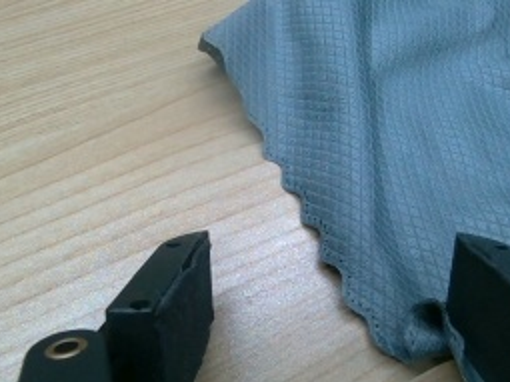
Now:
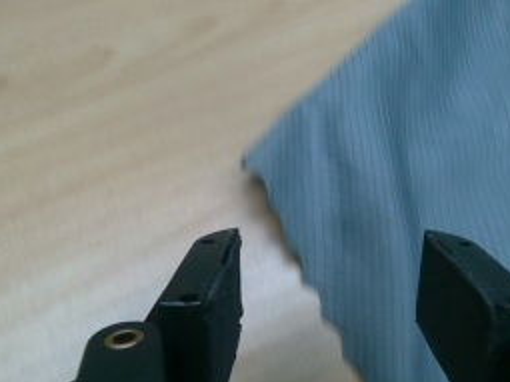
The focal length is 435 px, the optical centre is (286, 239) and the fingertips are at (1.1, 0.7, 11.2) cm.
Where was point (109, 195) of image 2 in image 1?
[64, 85]
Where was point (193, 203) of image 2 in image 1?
[151, 88]
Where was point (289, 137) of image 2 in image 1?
[250, 13]
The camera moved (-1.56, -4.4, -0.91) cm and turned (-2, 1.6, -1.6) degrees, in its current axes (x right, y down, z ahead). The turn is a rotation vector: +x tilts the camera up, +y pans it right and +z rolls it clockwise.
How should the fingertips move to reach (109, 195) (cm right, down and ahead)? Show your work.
Same point in image 1: (64, 85)
Lens distortion: small
Corrected for the turn = (64, 85) rotated by (2, -1.6, 1.6) degrees = (50, 59)
Shift in y = 59 - 195 = -136 px
Pixels from centre = 59 - 239 = -180 px
Depth = (focal length * move down - pixels from centre * move ahead) / shift = (435 * (-4.4) - (-180) * (-0.91)) / (-136) = (-1914 - 163.8) / (-136) = -2077.8 / (-136) = 15.3 cm
Right of the camera = (x - centre x) * depth / focal length = (109 - 286) * 15.3 / 435 = -6.2 cm
Down from the camera = (y - centre y) * depth / focal length = (195 - 239) * 15.3 / 435 = -1.5 cm
Offset = (right, down, depth) - fingertips = (-6.2, -1.5, 15.3) - (1.1, 0.7, 11.2) = (-7.3, -2.2, 4.1) cm
Between the fingers? no
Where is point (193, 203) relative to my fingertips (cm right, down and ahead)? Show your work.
Same point in image 1: (151, 88)
Lens distortion: small
Corrected for the turn = (151, 88) rotated by (2, -1.6, 1.6) degrees = (140, 65)
Shift in y = 65 - 203 = -138 px
Pixels from centre = 65 - 239 = -174 px
Depth = (focal length * move down - pixels from centre * move ahead) / shift = (435 * (-4.4) - (-174) * (-0.91)) / (-138) = (-1914 - 158.34) / (-138) = -2072.34 / (-138) = 15.0 cm
Right of the camera = (x - centre x) * depth / focal length = (193 - 286) * 15.0 / 435 = -3.2 cm
Down from the camera = (y - centre y) * depth / focal length = (203 - 239) * 15.0 / 435 = -1.2 cm
Offset = (right, down, depth) - fingertips = (-3.2, -1.2, 15.0) - (1.1, 0.7, 11.2) = (-4.3, -1.9, 3.8) cm
Between the fingers? no
